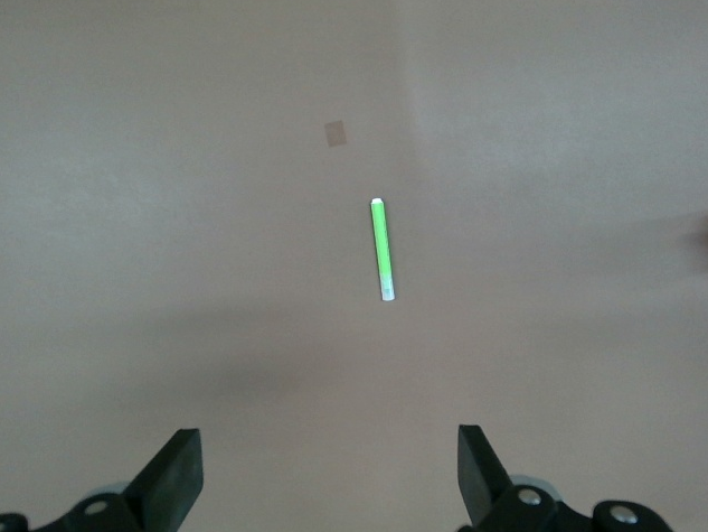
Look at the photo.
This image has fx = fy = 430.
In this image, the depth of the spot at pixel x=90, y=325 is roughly 59.3 centimetres.
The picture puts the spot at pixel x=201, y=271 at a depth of 57.9 centimetres.
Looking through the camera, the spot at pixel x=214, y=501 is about 61.6 centimetres away.
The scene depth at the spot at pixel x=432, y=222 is 56.2 centimetres.
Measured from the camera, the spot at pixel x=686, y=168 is 54.2 centimetres away.
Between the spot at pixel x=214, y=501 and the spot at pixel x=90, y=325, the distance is 30.3 centimetres.
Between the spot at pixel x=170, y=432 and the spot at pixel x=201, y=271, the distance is 23.5 centimetres.
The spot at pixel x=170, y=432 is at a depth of 60.6 centimetres.
